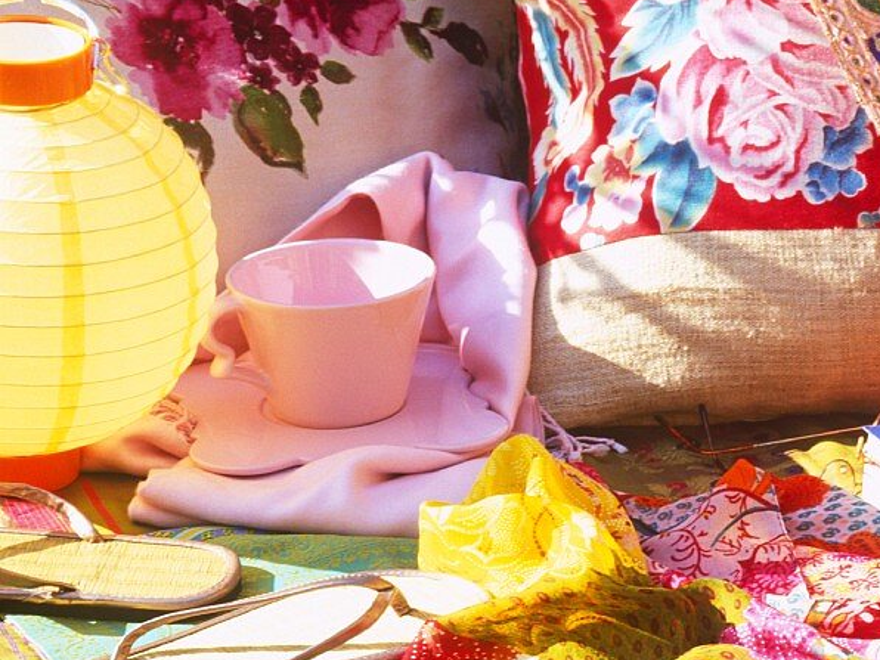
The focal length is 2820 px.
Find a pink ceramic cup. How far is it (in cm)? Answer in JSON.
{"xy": [325, 327], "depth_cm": 165.1}
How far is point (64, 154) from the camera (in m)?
1.429
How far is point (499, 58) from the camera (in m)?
1.985
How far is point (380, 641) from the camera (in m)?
1.444
